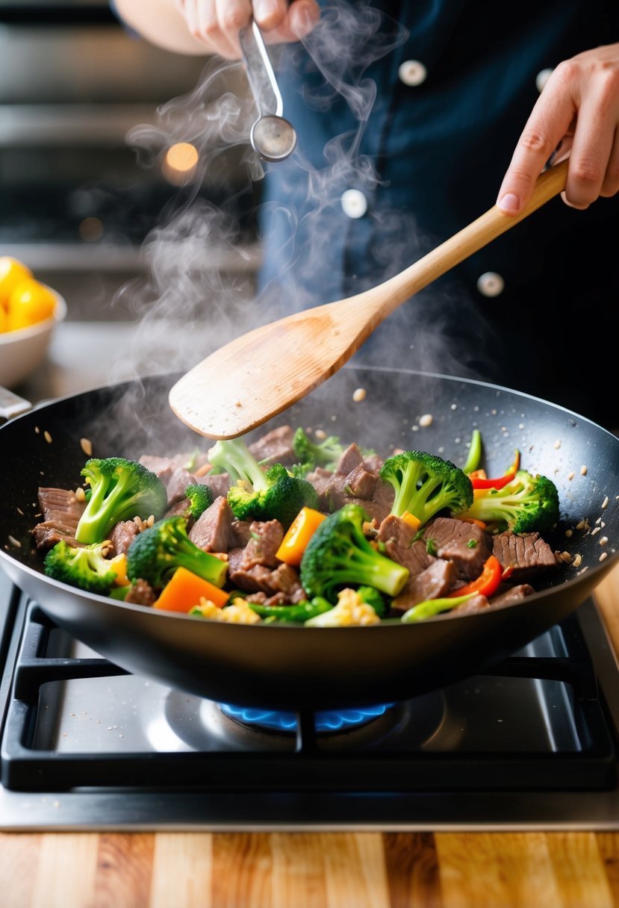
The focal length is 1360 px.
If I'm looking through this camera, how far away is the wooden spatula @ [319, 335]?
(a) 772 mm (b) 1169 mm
a

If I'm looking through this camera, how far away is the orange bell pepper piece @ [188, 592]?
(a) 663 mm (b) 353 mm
a

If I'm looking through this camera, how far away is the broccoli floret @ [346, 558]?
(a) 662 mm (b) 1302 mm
a

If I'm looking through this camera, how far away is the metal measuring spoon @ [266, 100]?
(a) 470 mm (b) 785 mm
b

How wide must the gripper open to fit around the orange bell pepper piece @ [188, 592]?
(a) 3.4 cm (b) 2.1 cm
b

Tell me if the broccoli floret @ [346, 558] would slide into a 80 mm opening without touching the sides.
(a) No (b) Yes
b

